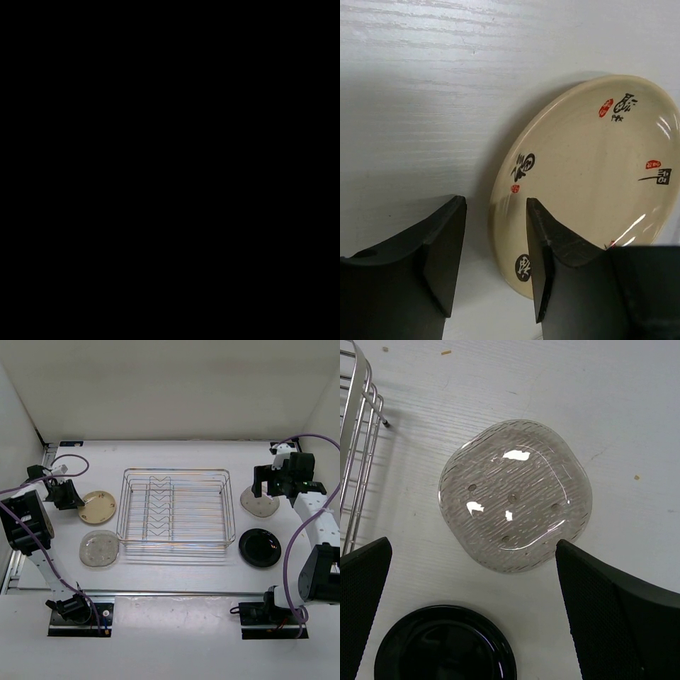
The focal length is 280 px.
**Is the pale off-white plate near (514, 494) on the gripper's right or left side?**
Right, I think.

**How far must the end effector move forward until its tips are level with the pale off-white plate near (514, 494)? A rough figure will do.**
12 cm from the fingertips.

